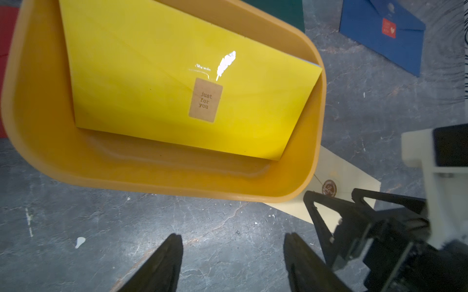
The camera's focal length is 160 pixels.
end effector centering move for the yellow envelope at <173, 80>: 5 centimeters left, 7 centimeters up.
